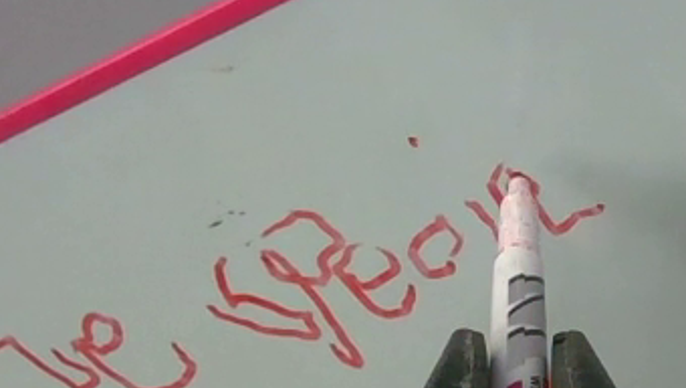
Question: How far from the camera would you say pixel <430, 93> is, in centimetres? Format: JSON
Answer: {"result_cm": 20}

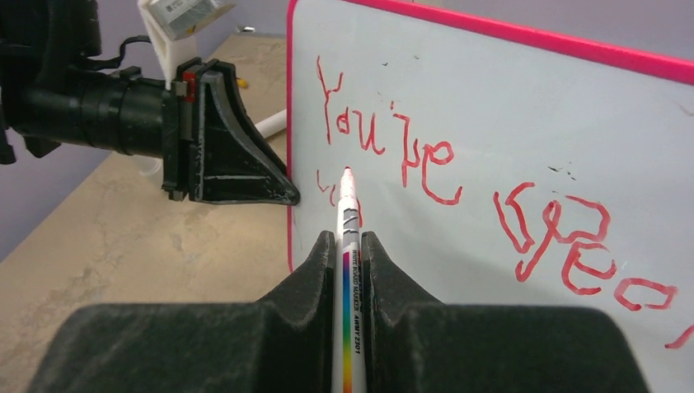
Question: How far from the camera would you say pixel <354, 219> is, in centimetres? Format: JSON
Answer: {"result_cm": 15}

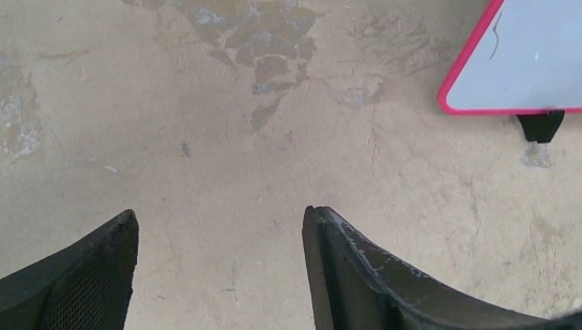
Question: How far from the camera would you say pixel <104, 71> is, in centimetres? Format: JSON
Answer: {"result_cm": 32}

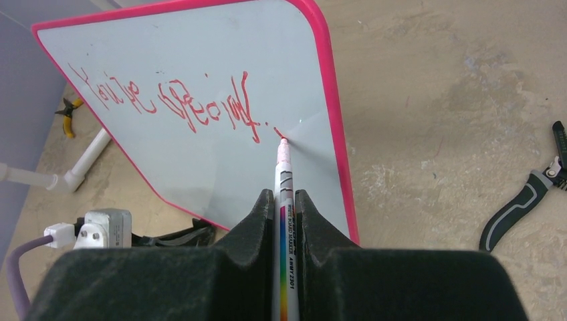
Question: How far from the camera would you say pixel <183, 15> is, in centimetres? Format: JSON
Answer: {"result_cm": 17}

